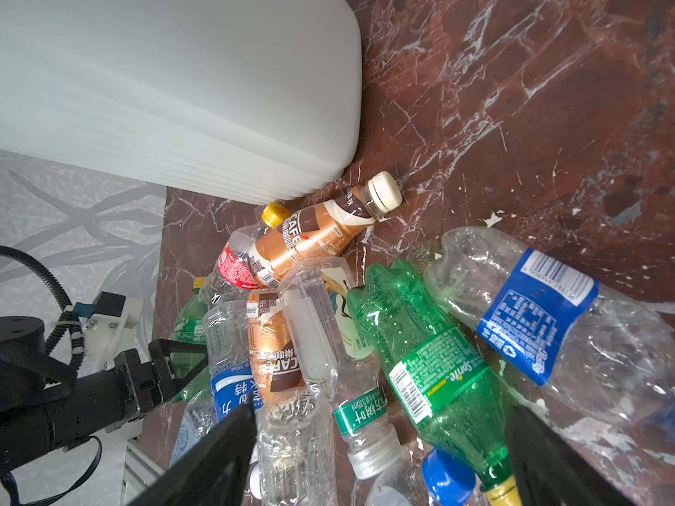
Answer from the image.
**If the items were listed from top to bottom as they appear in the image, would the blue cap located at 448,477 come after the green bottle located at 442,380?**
Yes

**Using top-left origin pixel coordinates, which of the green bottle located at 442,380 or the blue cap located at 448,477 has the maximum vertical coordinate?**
The blue cap

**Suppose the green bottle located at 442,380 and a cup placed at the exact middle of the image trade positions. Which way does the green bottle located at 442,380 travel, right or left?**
Left

